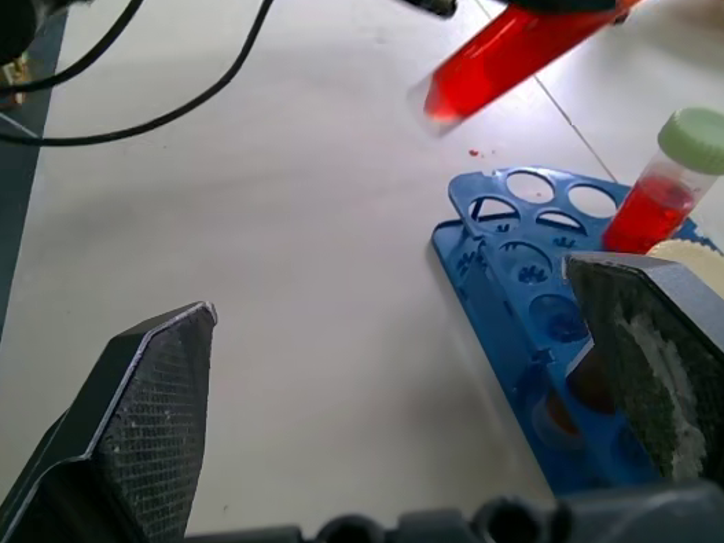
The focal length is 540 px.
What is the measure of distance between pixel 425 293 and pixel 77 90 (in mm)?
275

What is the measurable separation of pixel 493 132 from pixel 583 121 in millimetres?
88

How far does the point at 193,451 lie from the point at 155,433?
13 mm

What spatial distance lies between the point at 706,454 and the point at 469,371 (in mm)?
218

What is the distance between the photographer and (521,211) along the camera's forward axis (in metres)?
0.299

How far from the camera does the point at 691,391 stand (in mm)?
69

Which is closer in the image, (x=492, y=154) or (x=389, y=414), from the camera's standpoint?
(x=389, y=414)

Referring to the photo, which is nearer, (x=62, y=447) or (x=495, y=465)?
(x=62, y=447)

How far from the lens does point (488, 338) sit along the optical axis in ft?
0.942

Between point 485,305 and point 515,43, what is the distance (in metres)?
0.127

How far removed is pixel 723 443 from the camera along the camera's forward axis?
6.3 centimetres

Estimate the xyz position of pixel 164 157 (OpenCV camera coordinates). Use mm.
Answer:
(-126, -73, 343)

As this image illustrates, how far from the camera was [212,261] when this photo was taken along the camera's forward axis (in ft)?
0.980

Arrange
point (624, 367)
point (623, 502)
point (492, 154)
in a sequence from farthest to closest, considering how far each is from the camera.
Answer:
point (492, 154) → point (624, 367) → point (623, 502)

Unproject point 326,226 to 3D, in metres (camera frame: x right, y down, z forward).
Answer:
(-0.022, -0.027, 0.331)

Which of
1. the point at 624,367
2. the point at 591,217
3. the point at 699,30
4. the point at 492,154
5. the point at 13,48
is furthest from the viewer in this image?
the point at 699,30

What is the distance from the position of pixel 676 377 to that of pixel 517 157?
1.175 ft

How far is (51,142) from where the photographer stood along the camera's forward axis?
1.088 feet

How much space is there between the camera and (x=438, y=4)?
24.0 cm

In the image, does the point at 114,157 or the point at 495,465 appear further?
the point at 114,157

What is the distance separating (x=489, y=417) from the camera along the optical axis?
26.7 centimetres

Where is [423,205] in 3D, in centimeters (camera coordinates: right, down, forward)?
(4.0, -4.3, 35.8)

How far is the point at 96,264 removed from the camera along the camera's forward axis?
284 mm
